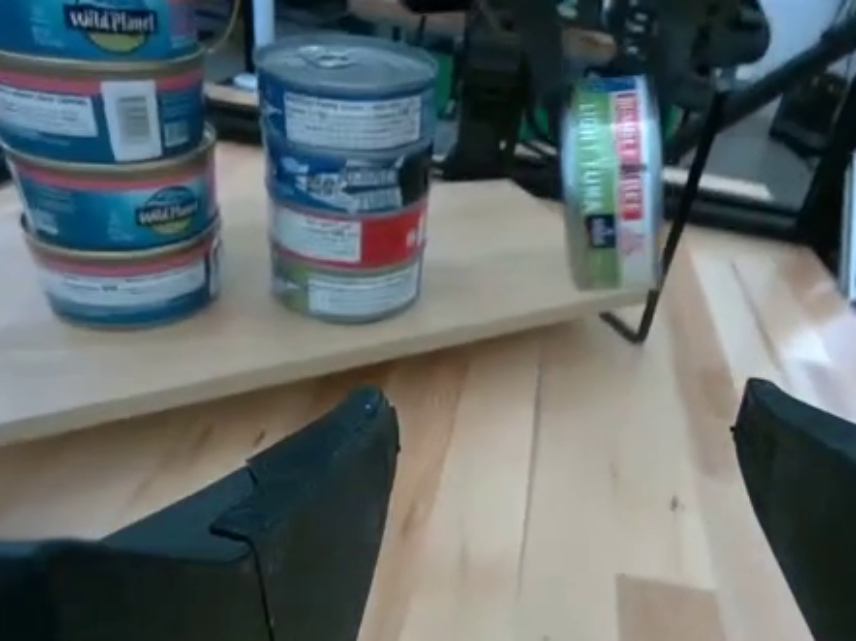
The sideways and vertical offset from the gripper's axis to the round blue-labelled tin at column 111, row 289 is 0.19 m left and 0.03 m down.
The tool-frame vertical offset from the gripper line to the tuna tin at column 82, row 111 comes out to 0.05 m up.
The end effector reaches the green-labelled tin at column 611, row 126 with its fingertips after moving 0.03 m right, 0.04 m up and 0.14 m forward.
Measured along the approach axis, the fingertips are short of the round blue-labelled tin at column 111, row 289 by 0.17 m.
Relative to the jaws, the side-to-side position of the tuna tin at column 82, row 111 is 0.17 m left.
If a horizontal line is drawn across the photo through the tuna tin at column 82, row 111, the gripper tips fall below it.
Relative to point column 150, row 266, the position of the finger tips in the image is lower.
